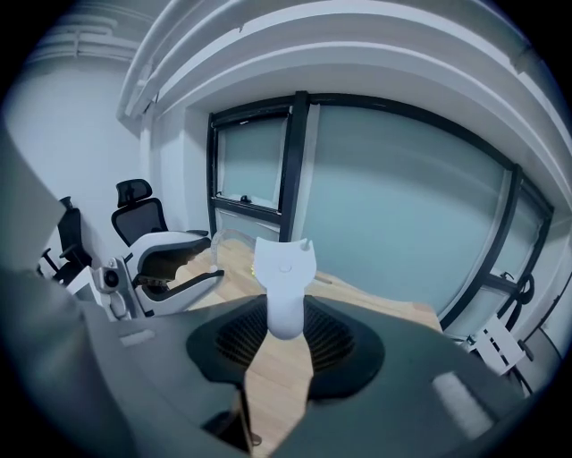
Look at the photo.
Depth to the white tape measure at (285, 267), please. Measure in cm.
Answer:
11.2 centimeters
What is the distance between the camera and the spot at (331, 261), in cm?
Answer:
101.7 centimeters
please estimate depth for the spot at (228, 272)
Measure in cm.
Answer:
63.8 centimeters
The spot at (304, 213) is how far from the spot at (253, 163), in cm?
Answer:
59.5 centimeters
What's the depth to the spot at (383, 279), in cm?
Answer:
85.6 centimeters
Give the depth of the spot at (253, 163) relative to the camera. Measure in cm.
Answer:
103.9 centimeters
